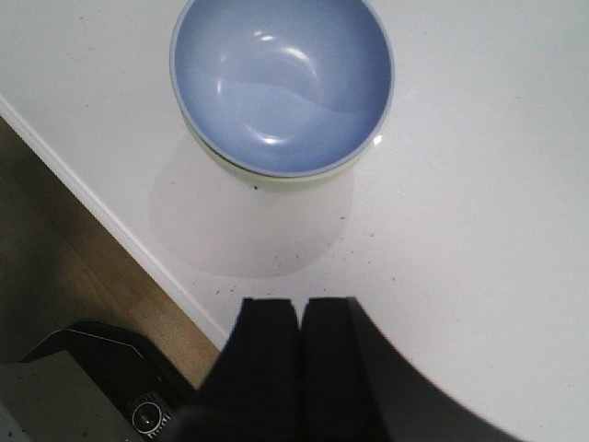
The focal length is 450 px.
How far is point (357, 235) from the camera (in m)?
0.314
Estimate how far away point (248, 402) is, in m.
0.076
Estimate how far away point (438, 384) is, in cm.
28.1
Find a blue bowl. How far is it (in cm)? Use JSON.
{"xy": [282, 82], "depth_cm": 32.8}
